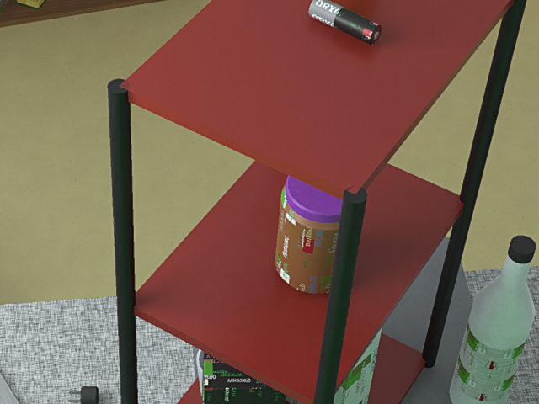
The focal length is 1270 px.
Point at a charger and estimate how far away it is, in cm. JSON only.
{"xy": [86, 395], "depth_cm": 163.8}
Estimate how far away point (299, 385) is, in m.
1.302
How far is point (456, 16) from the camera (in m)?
1.245
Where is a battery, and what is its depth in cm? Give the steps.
Position in the image: (345, 20)
Opposite edges: (310, 4), (378, 36)
Span in the image = √((378 − 310)² + (36 − 4)²) = 75 px
Physical span ≈ 7.4 cm
Depth = focal length × physical span ÷ span in the image = 1270 × 7.4 ÷ 75 = 125.3 cm
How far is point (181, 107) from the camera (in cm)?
112.9
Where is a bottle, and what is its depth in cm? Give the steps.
Position in the image: (496, 332)
Opposite edges: (469, 314), (529, 330)
Span in the image = √((529 − 469)² + (330 − 314)²) = 62 px
Physical span ≈ 7.4 cm
Depth = focal length × physical span ÷ span in the image = 1270 × 7.4 ÷ 62 = 151.6 cm
